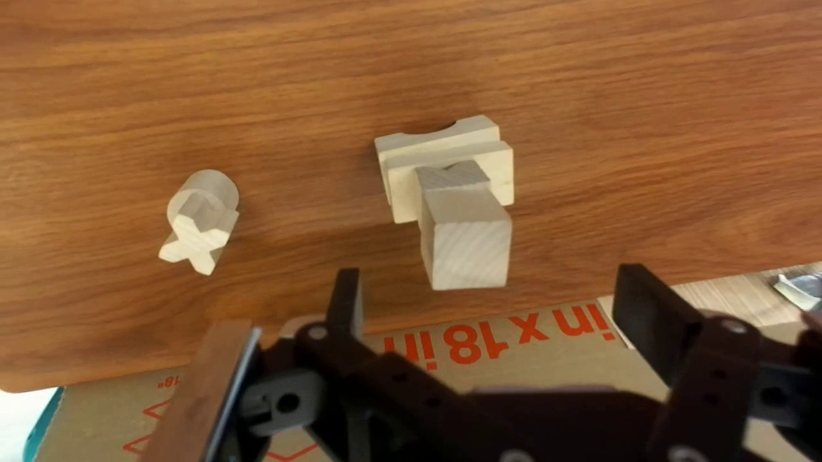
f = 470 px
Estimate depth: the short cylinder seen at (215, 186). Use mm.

about 238 mm

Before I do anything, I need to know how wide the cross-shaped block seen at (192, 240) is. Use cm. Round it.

about 2 cm

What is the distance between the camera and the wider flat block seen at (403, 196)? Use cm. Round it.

about 22 cm

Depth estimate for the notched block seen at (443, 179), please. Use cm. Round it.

about 20 cm

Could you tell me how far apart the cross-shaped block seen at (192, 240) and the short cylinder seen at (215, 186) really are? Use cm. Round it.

about 4 cm

